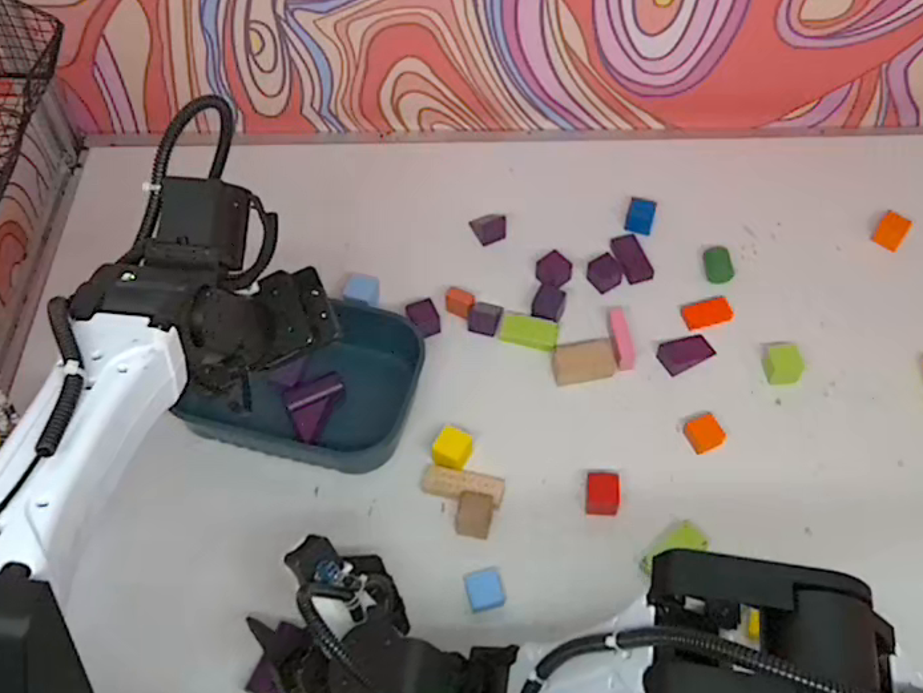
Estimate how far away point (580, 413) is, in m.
0.990
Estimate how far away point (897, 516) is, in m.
0.921
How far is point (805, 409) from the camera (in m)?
0.992
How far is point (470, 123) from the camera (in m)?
1.262
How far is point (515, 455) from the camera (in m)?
0.953
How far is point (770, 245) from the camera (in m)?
1.127
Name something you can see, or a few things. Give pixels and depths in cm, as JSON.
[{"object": "purple flat brick", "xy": [677, 355], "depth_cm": 101.8}, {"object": "purple cube brick", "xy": [635, 262], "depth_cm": 109.6}, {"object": "engraved wood block", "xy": [444, 482], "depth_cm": 92.2}, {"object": "natural wood block", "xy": [575, 363], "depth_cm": 101.0}, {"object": "lime green long brick", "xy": [533, 331], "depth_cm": 104.3}]
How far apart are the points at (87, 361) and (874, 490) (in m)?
0.723
